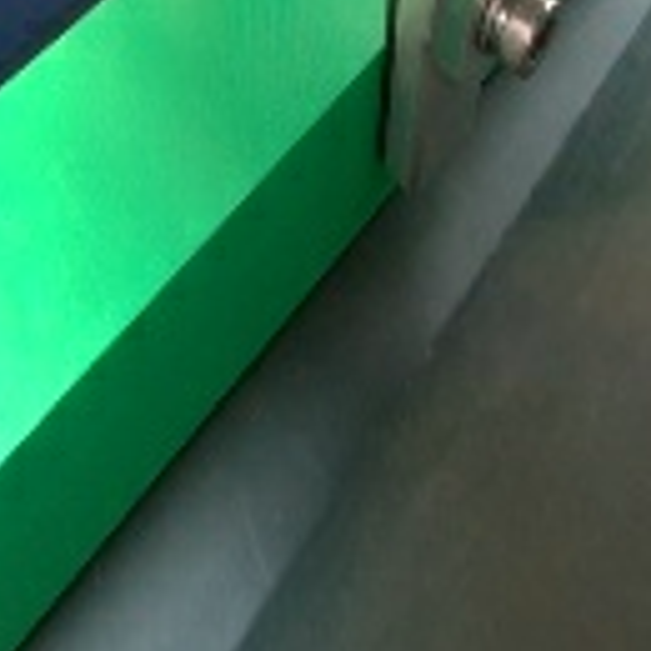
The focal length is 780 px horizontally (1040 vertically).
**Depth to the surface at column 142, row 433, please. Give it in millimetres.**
That's 128 mm.

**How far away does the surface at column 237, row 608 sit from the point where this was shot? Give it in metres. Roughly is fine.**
The surface at column 237, row 608 sits about 0.13 m away.

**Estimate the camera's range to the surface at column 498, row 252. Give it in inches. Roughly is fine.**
I'd estimate 6 in.

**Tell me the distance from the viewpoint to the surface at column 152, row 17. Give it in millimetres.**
The surface at column 152, row 17 sits about 132 mm away.

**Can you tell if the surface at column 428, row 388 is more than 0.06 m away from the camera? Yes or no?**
Yes

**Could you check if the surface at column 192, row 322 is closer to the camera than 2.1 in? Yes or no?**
No

